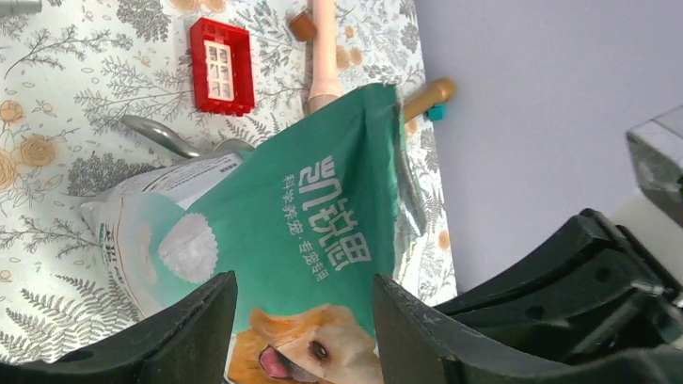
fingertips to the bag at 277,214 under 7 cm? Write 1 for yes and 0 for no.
1

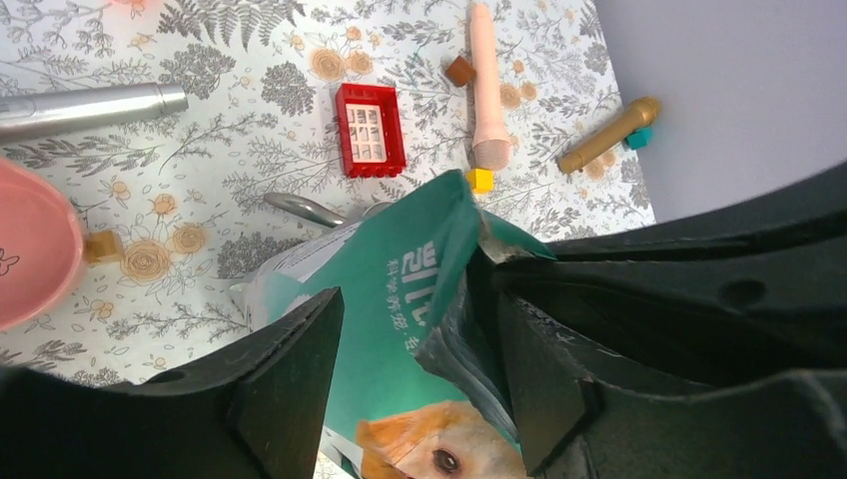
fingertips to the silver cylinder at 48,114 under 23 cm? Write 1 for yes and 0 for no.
0

